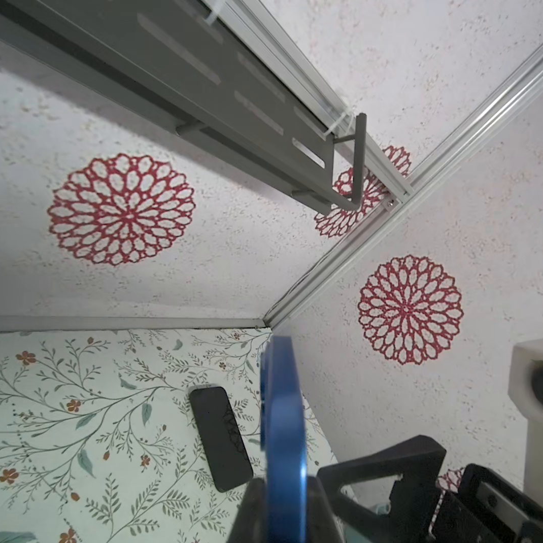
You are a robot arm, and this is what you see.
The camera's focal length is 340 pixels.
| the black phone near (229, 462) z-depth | 0.494 m. |
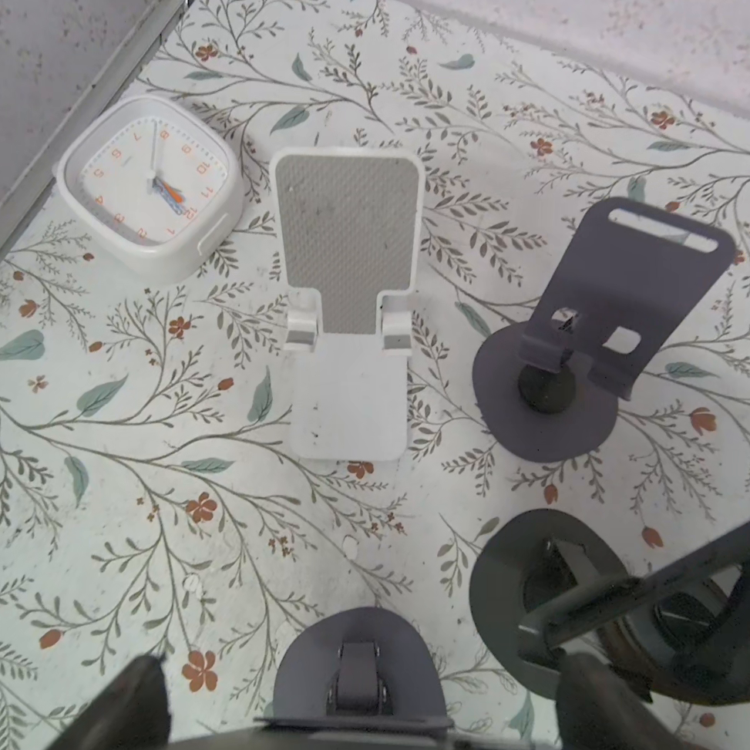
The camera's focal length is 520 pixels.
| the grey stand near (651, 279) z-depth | 0.214 m. |
